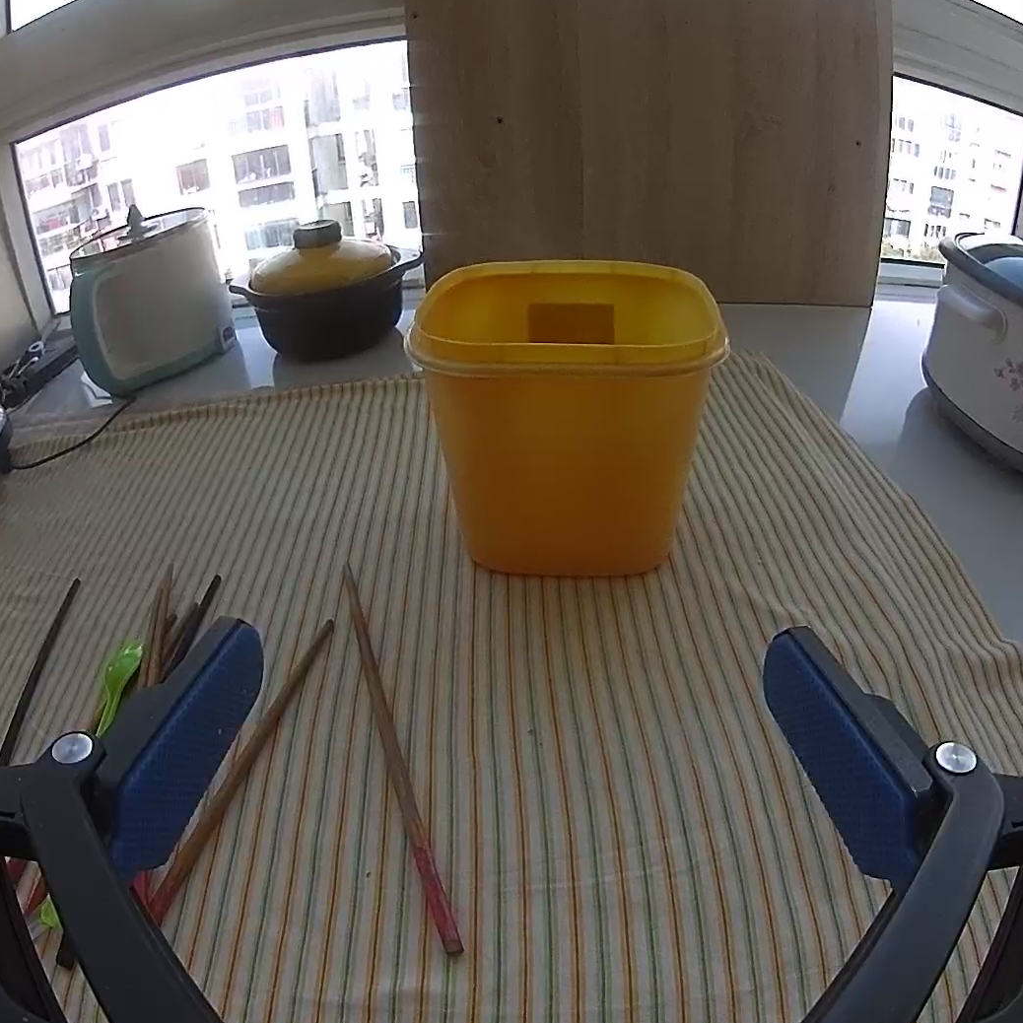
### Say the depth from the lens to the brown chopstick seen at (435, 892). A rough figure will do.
I'd estimate 18 centimetres.

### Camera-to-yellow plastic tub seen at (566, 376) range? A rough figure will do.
Somewhere near 24 centimetres.

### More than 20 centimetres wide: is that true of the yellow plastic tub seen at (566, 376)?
nope

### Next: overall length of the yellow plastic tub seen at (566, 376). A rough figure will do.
Best guess, 17 centimetres.

